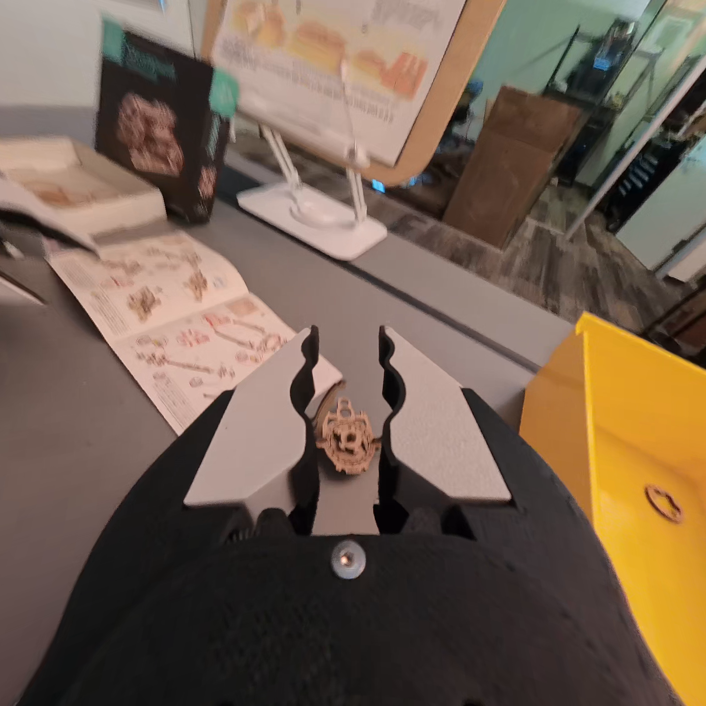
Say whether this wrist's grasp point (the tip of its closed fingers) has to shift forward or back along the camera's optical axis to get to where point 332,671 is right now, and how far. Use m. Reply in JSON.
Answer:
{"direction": "back", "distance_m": 0.114}

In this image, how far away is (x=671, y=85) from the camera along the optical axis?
338.0 centimetres

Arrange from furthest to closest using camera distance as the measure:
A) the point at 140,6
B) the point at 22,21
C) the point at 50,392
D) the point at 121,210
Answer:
the point at 140,6, the point at 22,21, the point at 121,210, the point at 50,392

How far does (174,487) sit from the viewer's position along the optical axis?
0.066 m

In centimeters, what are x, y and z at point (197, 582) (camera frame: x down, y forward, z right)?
(3.7, 4.7, -2.5)

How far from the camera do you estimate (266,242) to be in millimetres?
423

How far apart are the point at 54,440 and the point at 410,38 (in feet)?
1.522

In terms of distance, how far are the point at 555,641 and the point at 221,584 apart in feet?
0.163

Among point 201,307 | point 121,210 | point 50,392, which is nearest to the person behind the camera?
point 50,392

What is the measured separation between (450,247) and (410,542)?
8.332 ft

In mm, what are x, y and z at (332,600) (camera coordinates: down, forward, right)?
(38, 45, -3)

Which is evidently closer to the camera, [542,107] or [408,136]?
[408,136]

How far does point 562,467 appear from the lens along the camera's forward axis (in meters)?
0.189

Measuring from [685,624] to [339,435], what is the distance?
288 millimetres

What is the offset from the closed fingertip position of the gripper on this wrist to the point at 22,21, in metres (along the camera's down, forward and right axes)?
(-2.020, 1.663, -2.027)

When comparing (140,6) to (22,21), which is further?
(140,6)

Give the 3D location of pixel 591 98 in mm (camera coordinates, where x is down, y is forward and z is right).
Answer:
(-3264, 3803, 3056)

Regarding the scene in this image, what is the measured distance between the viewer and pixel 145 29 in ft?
7.627

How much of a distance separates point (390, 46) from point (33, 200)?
0.345 metres

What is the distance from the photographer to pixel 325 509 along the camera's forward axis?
21.2 cm

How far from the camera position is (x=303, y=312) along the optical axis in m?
0.343

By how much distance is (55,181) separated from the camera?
1.293 feet

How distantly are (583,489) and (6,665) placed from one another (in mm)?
293

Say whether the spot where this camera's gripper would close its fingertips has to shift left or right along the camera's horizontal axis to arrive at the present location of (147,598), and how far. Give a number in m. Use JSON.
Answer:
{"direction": "left", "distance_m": 0.030}

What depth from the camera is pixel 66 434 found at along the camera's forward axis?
204 mm

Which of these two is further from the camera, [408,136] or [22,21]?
[22,21]

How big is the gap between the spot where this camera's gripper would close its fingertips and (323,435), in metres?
0.117
